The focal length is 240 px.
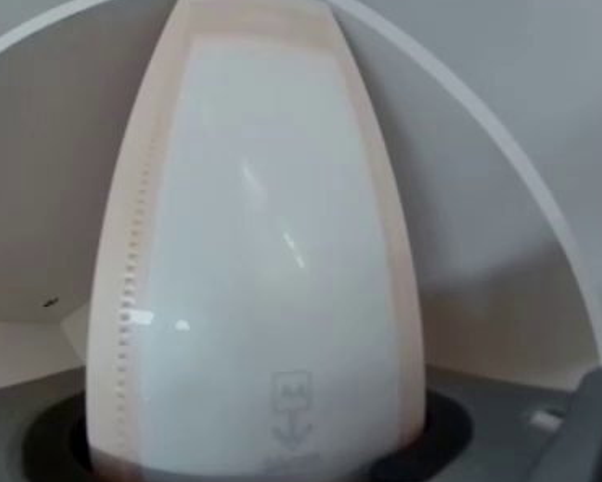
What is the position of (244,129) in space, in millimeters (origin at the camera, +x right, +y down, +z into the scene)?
(-17, -36, 73)

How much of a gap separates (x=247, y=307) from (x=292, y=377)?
2.3 centimetres

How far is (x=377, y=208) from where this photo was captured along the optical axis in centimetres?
8.1

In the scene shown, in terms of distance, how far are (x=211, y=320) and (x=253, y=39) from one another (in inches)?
4.33

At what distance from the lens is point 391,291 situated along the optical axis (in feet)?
0.249

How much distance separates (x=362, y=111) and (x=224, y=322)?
90mm

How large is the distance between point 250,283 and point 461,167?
0.322ft

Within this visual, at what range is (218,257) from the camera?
0.063m

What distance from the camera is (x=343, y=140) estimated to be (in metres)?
0.084

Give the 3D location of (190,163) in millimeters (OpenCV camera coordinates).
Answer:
(-32, -24, 66)

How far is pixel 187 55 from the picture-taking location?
0.243ft

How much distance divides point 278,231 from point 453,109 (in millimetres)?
83

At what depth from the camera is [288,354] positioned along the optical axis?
0.206 feet

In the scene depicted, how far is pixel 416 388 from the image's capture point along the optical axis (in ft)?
0.234

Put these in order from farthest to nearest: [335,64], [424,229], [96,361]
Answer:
[424,229], [335,64], [96,361]

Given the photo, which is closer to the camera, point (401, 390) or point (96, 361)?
point (96, 361)

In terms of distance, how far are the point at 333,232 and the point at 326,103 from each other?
0.167 ft

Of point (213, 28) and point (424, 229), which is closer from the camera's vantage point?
point (213, 28)

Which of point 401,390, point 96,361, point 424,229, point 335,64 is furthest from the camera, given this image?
point 424,229

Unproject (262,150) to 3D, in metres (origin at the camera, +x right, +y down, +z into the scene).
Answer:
(-0.012, -0.029, 0.073)

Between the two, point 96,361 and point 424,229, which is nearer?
point 96,361

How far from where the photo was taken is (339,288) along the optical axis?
0.235 ft

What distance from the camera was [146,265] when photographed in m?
0.058
